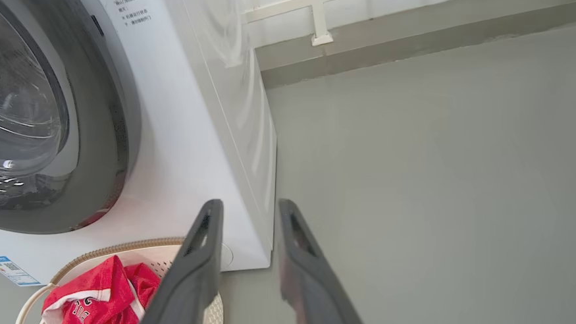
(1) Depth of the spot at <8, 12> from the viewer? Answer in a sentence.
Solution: The image puts the spot at <8, 12> at a depth of 29.9 cm.
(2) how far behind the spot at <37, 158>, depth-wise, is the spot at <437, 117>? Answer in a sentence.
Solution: In this image, the spot at <437, 117> is behind the spot at <37, 158> by roughly 49.4 cm.
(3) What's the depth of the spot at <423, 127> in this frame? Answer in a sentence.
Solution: From where the picture was taken, the spot at <423, 127> is about 93.2 cm away.
